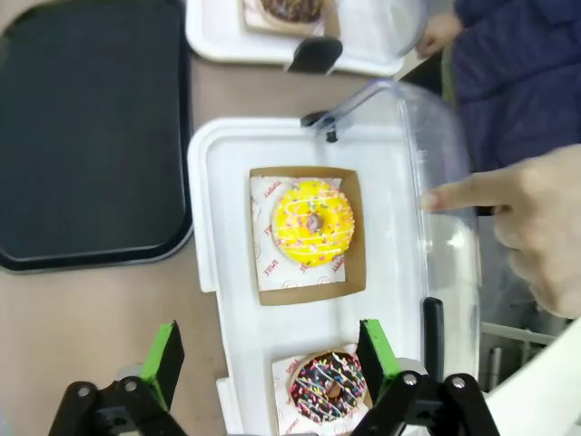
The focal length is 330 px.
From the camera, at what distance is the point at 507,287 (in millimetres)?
1833

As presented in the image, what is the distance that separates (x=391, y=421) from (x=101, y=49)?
1.426ft

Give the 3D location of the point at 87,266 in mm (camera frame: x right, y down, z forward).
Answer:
(-212, 44, 295)

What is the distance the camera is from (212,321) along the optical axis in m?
0.345

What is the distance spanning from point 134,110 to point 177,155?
7.5 centimetres

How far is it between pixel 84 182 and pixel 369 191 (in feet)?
1.124

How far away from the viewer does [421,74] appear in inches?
22.85

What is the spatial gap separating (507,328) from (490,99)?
143.1cm

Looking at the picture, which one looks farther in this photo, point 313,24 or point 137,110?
point 313,24

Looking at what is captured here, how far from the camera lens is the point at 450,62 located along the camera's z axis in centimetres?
49.2

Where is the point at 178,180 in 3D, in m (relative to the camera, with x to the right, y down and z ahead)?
(-0.121, -0.048, 0.338)

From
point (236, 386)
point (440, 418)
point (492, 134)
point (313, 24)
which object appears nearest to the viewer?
point (440, 418)

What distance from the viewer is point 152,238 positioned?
0.325 meters

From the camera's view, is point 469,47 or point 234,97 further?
point 469,47

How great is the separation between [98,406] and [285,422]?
331 millimetres

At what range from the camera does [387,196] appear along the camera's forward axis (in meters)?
0.427

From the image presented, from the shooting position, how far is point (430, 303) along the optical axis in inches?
8.01

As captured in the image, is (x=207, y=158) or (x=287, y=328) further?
(x=287, y=328)

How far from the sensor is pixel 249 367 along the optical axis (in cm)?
34.9

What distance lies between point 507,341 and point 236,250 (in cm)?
229.8

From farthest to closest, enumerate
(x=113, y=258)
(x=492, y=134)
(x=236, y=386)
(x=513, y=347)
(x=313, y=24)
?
(x=513, y=347) > (x=492, y=134) > (x=313, y=24) > (x=236, y=386) > (x=113, y=258)

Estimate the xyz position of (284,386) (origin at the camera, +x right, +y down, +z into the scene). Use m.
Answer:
(-0.007, 0.187, 0.349)

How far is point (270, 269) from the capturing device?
1.184 ft
